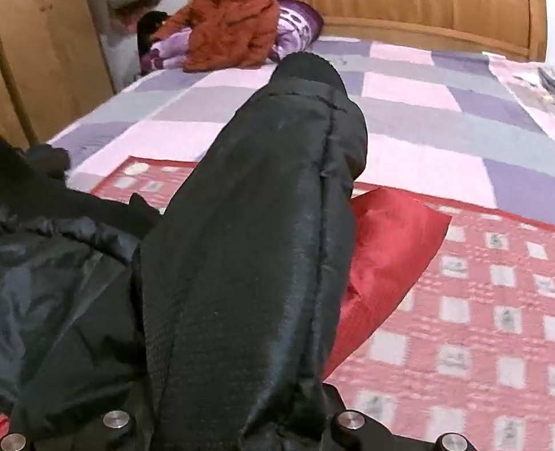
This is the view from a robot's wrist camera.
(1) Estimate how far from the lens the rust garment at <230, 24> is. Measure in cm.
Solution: around 127.6cm
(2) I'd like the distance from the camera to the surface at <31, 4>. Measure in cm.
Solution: around 131.4cm
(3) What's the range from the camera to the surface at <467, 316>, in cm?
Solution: around 37.3cm
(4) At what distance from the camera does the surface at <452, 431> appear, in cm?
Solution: around 26.6cm
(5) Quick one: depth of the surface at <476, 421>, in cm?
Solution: around 26.9cm
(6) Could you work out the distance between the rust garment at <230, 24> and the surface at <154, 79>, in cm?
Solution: around 40.9cm
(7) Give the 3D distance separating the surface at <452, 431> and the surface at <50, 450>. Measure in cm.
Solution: around 34.2cm
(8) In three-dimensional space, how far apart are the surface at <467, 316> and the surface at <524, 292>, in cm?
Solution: around 11.4cm
